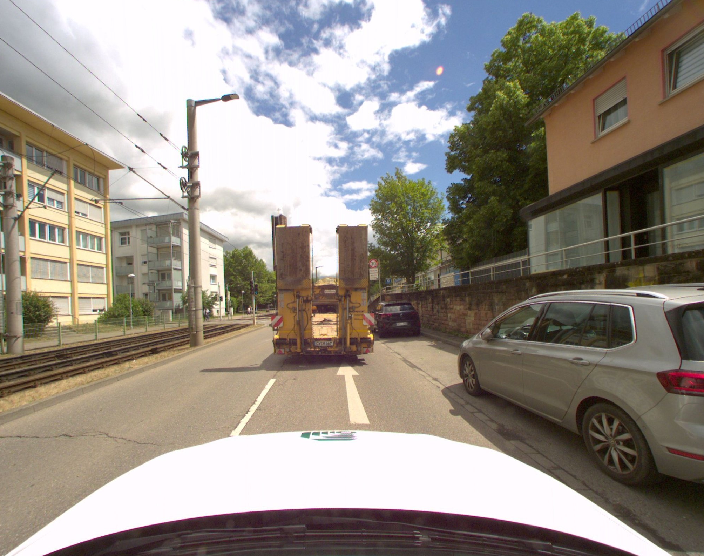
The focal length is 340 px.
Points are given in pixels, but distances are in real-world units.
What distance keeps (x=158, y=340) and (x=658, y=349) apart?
19.2 meters

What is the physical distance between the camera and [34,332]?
55.5 feet

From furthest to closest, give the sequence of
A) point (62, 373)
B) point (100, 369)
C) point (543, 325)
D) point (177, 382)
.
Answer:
point (100, 369) → point (62, 373) → point (177, 382) → point (543, 325)

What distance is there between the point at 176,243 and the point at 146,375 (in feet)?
134

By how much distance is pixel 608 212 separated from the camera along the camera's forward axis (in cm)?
1050

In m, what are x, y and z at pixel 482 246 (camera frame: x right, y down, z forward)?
(5.97, -1.38, 16.58)

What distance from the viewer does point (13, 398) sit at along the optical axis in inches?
226

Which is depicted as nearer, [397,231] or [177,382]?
[177,382]

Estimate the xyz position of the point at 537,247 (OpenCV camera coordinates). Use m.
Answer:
(6.67, -1.05, 13.14)

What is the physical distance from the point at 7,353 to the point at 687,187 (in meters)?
21.9

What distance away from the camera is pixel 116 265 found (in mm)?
45921

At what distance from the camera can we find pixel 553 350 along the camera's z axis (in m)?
3.68

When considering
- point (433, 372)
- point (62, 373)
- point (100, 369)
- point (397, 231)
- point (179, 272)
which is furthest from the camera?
point (179, 272)

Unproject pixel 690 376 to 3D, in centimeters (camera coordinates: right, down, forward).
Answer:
(235, 69, 255)

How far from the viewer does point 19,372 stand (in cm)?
808

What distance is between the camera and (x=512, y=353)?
4301mm

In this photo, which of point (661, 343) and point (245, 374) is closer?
point (661, 343)

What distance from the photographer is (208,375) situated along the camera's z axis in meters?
7.01

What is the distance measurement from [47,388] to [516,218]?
18.6 meters

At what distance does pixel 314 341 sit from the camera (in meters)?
8.57

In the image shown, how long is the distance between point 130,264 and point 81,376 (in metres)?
49.1

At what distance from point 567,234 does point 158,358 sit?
13.8 m

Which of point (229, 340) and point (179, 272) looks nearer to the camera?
point (229, 340)
